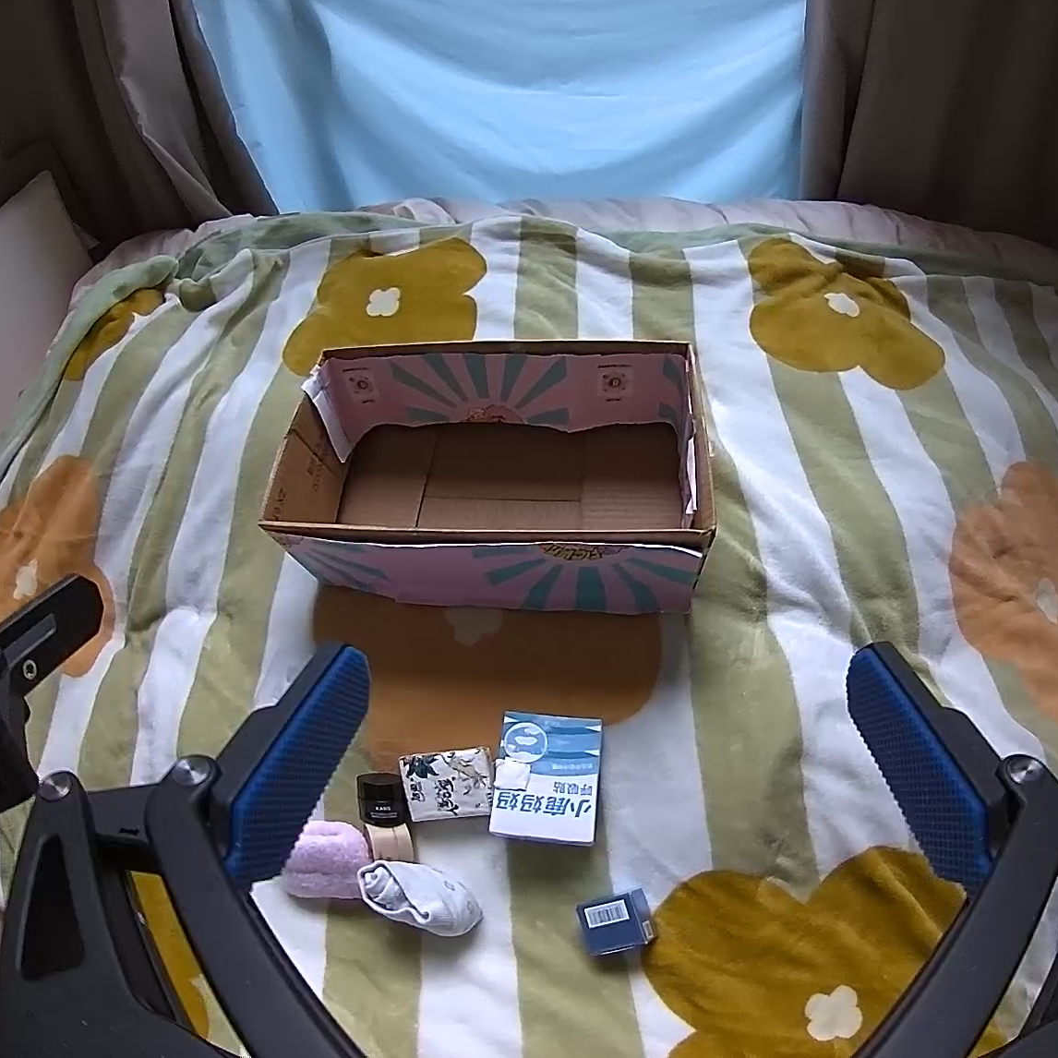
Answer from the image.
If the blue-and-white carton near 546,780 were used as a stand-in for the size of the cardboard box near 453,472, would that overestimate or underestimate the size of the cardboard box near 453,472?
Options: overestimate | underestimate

underestimate

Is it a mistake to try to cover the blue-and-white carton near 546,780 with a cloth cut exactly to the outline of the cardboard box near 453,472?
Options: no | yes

no

